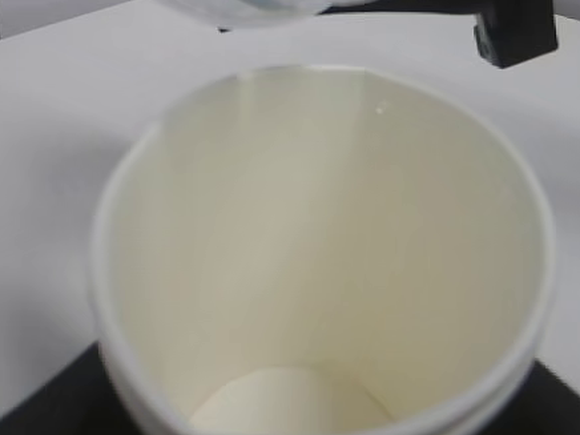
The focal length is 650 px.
Query: I need to know which is nearer the camera, point (511, 85) or point (65, 178). Return JSON.
Result: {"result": "point (65, 178)"}
Query: Calculate the distance from point (36, 108) to point (107, 406). I need it in cm. Return JSON.
Result: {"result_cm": 30.0}
Query: Check: point (125, 391) nearer than 20 cm to camera? Return JSON.
Result: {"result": true}
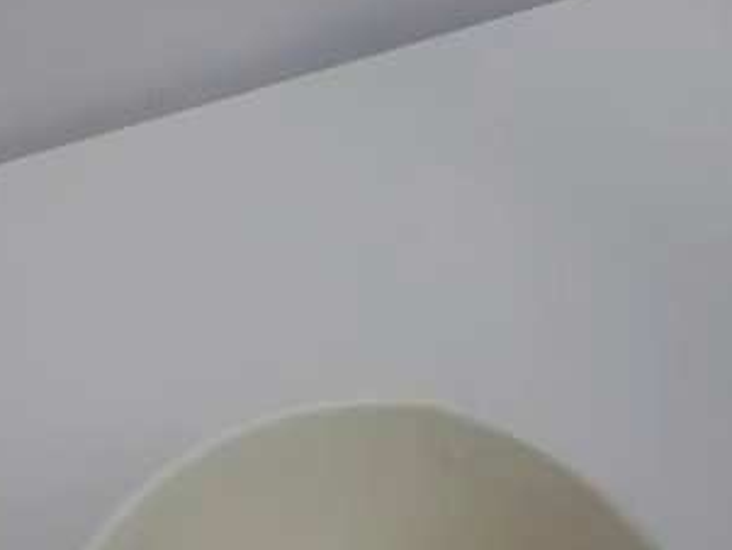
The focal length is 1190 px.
Query: I need to know which is nearer the camera, point (555, 144) or point (249, 293). Return JSON.
Result: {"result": "point (249, 293)"}
Query: Calculate the distance from point (125, 315) to point (497, 329). I need it in cm. Return JSON.
Result: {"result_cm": 9.2}
Query: Check: point (341, 451) nearer than 8.8 cm to camera? Return JSON.
Result: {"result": false}
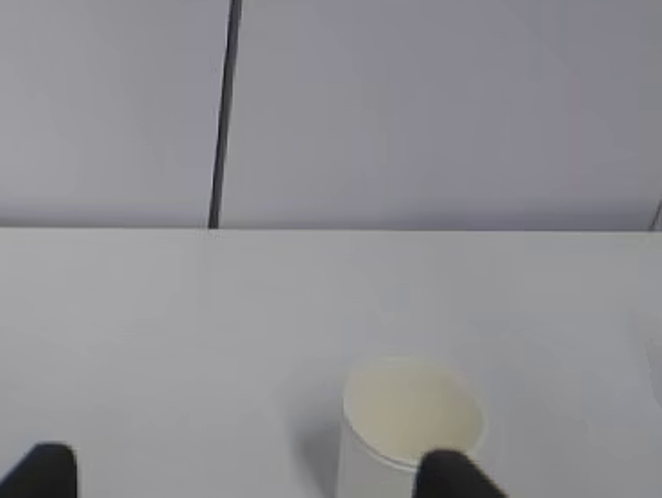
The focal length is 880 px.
Query: Calculate the distance from point (492, 0) to point (79, 156). I need it in cm. Return JSON.
Result: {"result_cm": 31.9}
Query: Check: point (571, 378) nearer than 30 cm to camera? Return JSON.
Result: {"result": false}
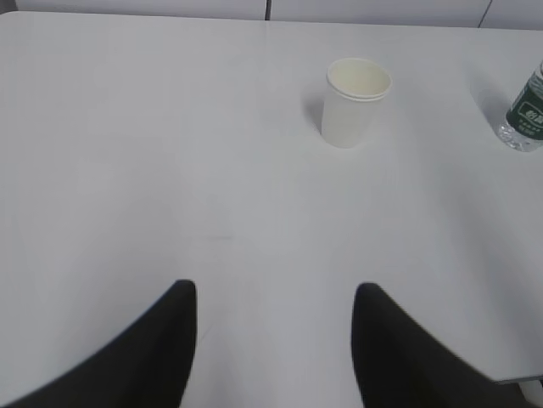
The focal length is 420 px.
Query: Calculate the distance from the paper cup @ (355, 101) to the bottle @ (528, 115). I need it in cm. Return JSON.
Result: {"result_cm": 22.7}
Query: Check: the paper cup @ (355, 101) nearer than 90 cm to camera? Return JSON.
Result: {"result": true}
